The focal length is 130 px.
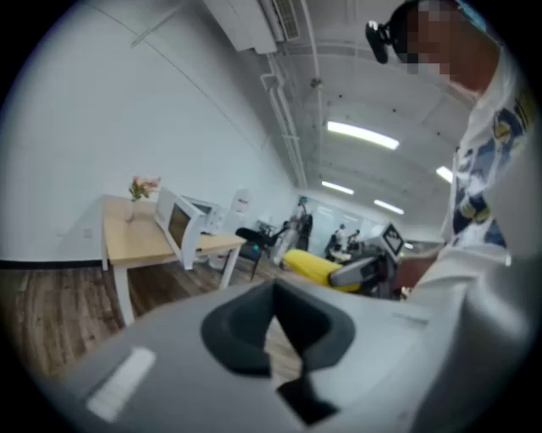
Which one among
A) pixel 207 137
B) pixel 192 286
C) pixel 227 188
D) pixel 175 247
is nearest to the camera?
pixel 175 247

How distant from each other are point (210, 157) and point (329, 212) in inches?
192.92

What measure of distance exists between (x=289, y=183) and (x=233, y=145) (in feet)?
10.527

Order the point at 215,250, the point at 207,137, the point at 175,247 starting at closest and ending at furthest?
1. the point at 175,247
2. the point at 215,250
3. the point at 207,137

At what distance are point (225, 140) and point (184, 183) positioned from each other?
883 millimetres

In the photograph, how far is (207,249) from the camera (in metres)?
0.749

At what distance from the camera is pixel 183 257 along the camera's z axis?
1.446 feet

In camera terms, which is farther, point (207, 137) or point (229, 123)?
point (229, 123)

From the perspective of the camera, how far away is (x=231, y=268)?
117.4 cm

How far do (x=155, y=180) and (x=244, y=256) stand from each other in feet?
4.656

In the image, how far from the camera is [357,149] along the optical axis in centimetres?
295.0

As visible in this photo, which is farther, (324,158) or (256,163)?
(324,158)

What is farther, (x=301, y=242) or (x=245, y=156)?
(x=301, y=242)

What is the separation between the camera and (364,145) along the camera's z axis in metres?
2.705

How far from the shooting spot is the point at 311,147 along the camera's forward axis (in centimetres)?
382.3

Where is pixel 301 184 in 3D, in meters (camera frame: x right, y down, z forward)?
(1.251, -1.368, 5.189)

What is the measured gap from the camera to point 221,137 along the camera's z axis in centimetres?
158.4

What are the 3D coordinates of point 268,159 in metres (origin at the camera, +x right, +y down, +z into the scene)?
(-0.078, -1.408, 2.934)

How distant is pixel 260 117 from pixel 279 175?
1.819 metres

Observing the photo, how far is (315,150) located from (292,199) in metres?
2.314

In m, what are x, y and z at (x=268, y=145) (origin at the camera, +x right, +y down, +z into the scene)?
(-0.093, -1.635, 2.688)

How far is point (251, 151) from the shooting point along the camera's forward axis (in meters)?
2.307

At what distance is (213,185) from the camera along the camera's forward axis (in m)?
1.816
